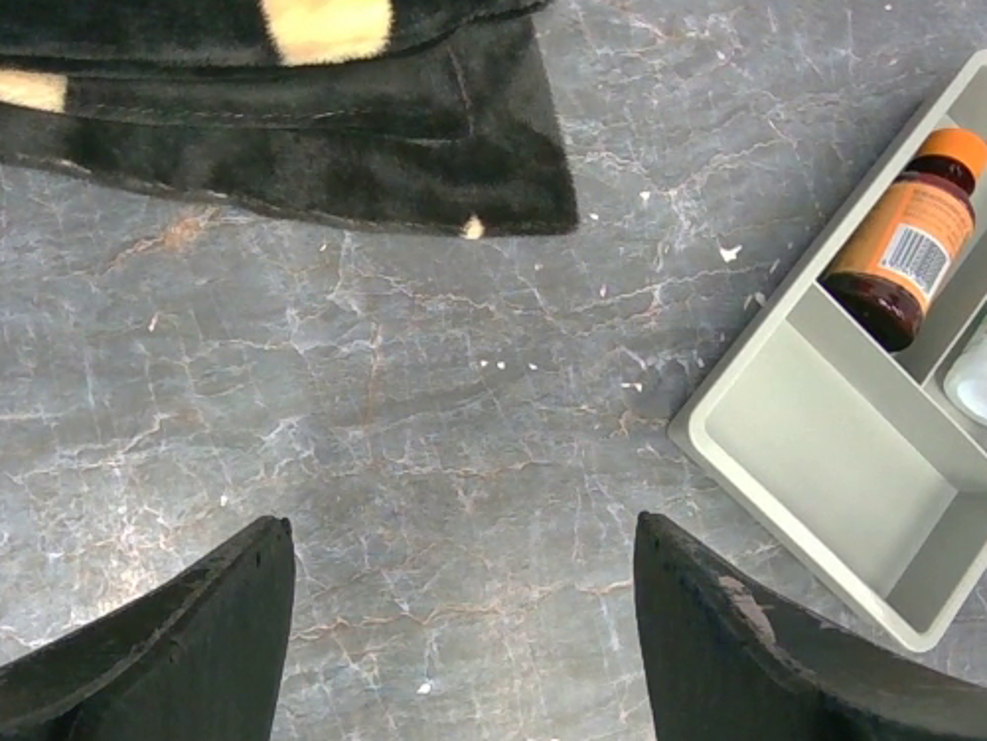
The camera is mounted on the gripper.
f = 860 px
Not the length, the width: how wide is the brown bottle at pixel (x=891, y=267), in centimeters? 3.8 centimeters
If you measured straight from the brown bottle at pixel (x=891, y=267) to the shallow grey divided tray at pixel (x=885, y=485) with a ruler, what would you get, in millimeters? 101 millimeters
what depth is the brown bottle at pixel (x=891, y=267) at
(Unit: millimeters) 345 millimeters
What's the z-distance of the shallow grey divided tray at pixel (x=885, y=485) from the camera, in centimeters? 38.6 centimeters
